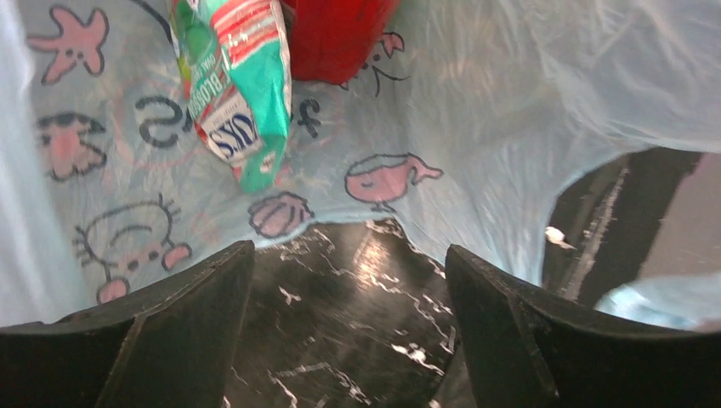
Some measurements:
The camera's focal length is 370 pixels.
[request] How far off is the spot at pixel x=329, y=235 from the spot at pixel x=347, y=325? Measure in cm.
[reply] 6.7 cm.
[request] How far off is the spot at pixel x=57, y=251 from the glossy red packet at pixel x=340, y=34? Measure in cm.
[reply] 23.0 cm.
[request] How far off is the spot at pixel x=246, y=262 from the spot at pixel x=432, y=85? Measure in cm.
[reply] 18.3 cm.
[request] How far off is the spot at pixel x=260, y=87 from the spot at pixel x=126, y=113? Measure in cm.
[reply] 14.4 cm.
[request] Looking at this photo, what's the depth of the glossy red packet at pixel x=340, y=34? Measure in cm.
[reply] 20.8 cm.
